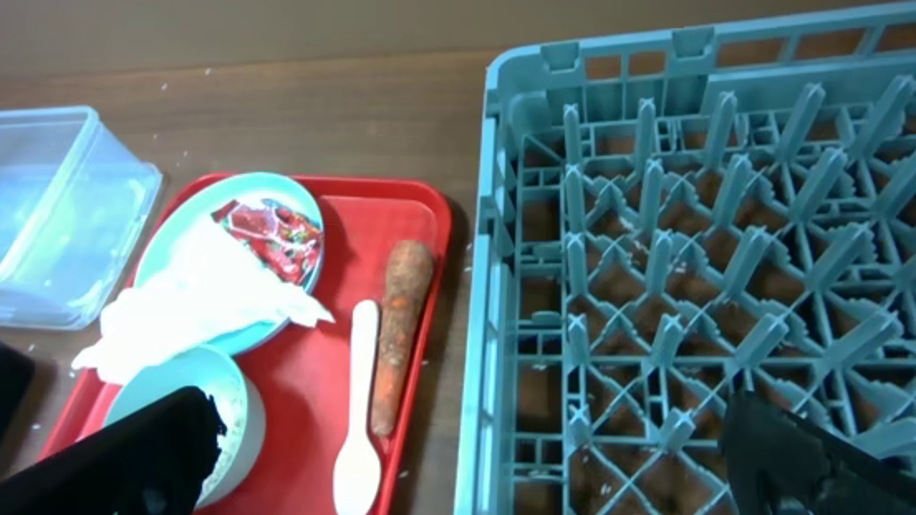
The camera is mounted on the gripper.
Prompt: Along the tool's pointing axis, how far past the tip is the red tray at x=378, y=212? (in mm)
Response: ~371 mm

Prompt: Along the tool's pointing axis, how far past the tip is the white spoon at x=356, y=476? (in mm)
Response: ~189 mm

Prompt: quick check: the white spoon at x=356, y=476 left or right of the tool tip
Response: left

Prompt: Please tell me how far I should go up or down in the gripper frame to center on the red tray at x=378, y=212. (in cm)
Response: down 12.5 cm

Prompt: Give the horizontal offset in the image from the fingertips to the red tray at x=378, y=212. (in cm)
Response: left 8.2 cm

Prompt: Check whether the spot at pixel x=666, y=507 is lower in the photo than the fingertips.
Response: yes

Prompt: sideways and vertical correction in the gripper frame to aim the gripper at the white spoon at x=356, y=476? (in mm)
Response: left 77 mm; down 242 mm

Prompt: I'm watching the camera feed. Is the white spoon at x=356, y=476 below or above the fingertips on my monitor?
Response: below

